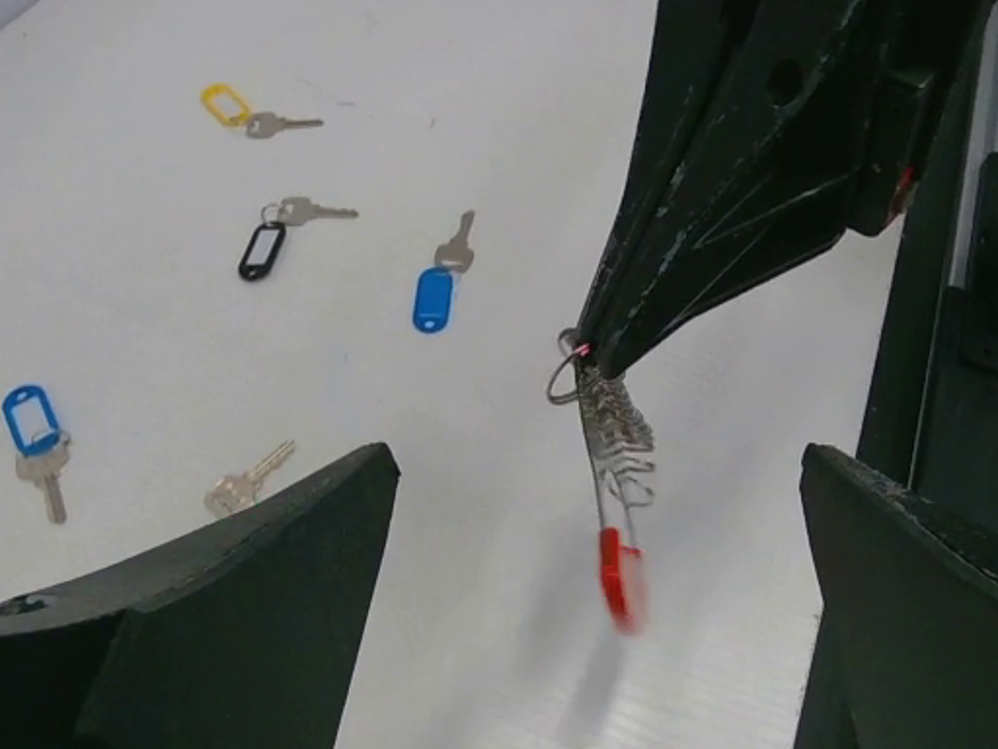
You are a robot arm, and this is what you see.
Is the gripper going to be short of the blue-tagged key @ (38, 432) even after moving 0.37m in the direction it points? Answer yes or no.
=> No
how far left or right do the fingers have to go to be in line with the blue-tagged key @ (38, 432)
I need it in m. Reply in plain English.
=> Maybe 0.306m to the left.
